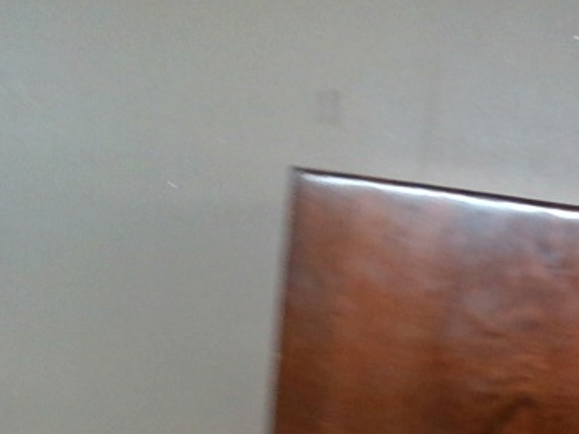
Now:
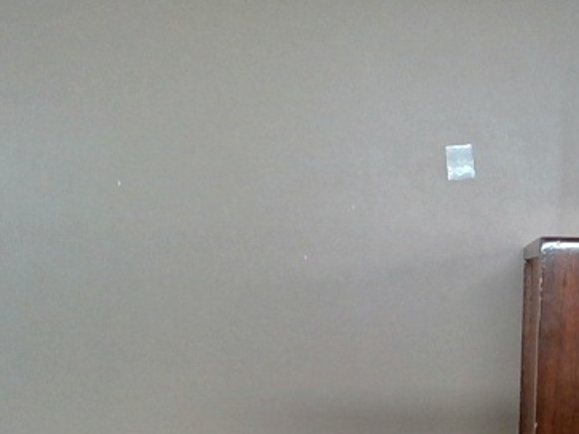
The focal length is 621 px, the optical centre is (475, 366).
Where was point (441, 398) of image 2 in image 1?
hidden
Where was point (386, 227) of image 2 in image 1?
[251, 164]
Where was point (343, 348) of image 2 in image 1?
[201, 279]
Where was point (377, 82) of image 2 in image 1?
[254, 18]
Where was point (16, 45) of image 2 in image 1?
out of view
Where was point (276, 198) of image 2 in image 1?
[150, 124]
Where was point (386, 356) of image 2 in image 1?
[241, 292]
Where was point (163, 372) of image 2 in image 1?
[33, 281]
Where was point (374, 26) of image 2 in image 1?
out of view
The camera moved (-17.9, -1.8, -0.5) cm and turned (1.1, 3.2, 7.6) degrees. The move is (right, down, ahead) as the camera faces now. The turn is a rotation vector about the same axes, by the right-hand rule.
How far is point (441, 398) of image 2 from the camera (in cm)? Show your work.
Same point in image 1: hidden, so can't triangulate
Depth by eye ≈ 58.6 cm
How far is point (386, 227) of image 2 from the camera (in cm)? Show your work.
Same point in image 1: (251, 164)
Lens distortion: small
Without the rotation = (251, 164) rotated by (-1.1, -3.2, -7.6) degrees = (188, 207)
Shift in x = 188 − 386 = -198 px
Pixels from centre = 188 − 475 = -287 px
Depth = (focal length × move right − pixels from centre × move ahead) ÷ shift = (621 × (-17.9) − (-287) × (-0.5)) ÷ (-198) = (-11115.9 − 143.5) ÷ (-198) = -11259.4 ÷ (-198) = 56.9 cm
